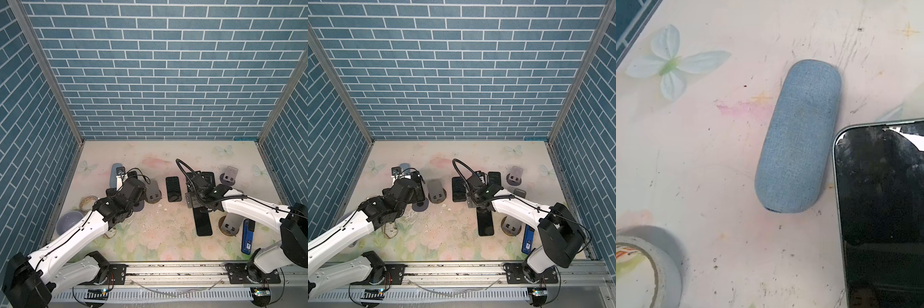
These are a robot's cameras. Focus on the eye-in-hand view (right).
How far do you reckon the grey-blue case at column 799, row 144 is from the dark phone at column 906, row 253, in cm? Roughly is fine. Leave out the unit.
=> 17
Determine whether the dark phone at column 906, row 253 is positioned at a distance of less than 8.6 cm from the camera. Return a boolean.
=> false
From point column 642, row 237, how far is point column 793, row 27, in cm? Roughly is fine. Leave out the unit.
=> 28
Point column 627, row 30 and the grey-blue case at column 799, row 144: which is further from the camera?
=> point column 627, row 30
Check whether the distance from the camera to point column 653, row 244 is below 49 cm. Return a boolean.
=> true
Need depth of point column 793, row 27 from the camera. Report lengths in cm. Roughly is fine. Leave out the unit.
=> 43
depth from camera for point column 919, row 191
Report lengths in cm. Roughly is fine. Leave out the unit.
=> 15
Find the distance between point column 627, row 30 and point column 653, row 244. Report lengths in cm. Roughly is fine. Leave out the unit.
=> 34
